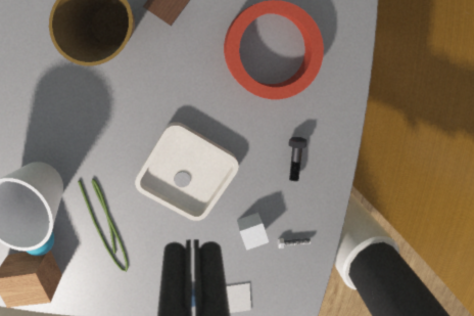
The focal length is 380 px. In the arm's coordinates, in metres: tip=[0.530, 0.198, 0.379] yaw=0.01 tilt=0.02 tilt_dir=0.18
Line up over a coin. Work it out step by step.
Coin: at (182, 179)
Going straight down, the gripper lands at: (185, 94)
Error right in the image ~ -0.005 m
Error up in the image ~ -0.096 m
Image right, in the arm's axes = (cos(yaw), sin(yaw)) = (cos(0.01), sin(0.01)) = (1.000, 0.010)
Image up, in the arm's axes = (-sin(yaw), cos(yaw)) = (-0.010, 1.000)
Move = error right * image right + error up * image up = -0.005 * (1.000, 0.010) + (-0.096) * (-0.010, 1.000) = (-0.004, -0.096) m
Target = tip + move = (0.530, 0.198) + (-0.004, -0.096) = (0.526, 0.102) m
Length of the move = sqrt((-0.004)**2 + (-0.096)**2) = 0.096 m
Lined up already (within 0.02 m)? 0.096 >= 0.02, so no
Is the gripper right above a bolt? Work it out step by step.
Bolt: at (296, 156)
Going straight down, the gripper lands at: (185, 94)
Error right in the image ~ 0.122 m
Error up in the image ~ -0.069 m
Image right, in the arm's axes = (cos(yaw), sin(yaw)) = (cos(0.01), sin(0.01)) = (1.000, 0.010)
Image up, in the arm's axes = (-sin(yaw), cos(yaw)) = (-0.010, 1.000)
Move = error right * image right + error up * image up = 0.122 * (1.000, 0.010) + (-0.069) * (-0.010, 1.000) = (0.123, -0.068) m
Target = tip + move = (0.530, 0.198) + (0.123, -0.068) = (0.653, 0.130) m
Length of the move = sqrt(0.123**2 + (-0.068)**2) = 0.141 m
Lined up (within 0.02 m)? 0.141 >= 0.02, so no
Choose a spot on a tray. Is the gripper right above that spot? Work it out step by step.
Tray: at (192, 160)
Going straight down, the gripper lands at: (185, 94)
Error right in the image ~ 0.007 m
Error up in the image ~ -0.073 m
Image right, in the arm's axes = (cos(yaw), sin(yaw)) = (cos(0.01), sin(0.01)) = (1.000, 0.010)
Image up, in the arm's axes = (-sin(yaw), cos(yaw)) = (-0.010, 1.000)
Move = error right * image right + error up * image up = 0.007 * (1.000, 0.010) + (-0.073) * (-0.010, 1.000) = (0.008, -0.073) m
Target = tip + move = (0.530, 0.198) + (0.008, -0.073) = (0.538, 0.125) m
Length of the move = sqrt(0.008**2 + (-0.073)**2) = 0.073 m
Lined up (within 0.02 m)? 0.073 >= 0.02, so no
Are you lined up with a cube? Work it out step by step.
Cube: at (167, 2)
Going straight down, the gripper lands at: (185, 94)
Error right in the image ~ -0.015 m
Error up in the image ~ 0.095 m
Image right, in the arm's axes = (cos(yaw), sin(yaw)) = (cos(0.01), sin(0.01)) = (1.000, 0.010)
Image up, in the arm's axes = (-sin(yaw), cos(yaw)) = (-0.010, 1.000)
Move = error right * image right + error up * image up = -0.015 * (1.000, 0.010) + 0.095 * (-0.010, 1.000) = (-0.016, 0.095) m
Target = tip + move = (0.530, 0.198) + (-0.016, 0.095) = (0.514, 0.293) m
Length of the move = sqrt((-0.016)**2 + 0.095**2) = 0.096 m
Lined up (within 0.02 m)? 0.096 >= 0.02, so no
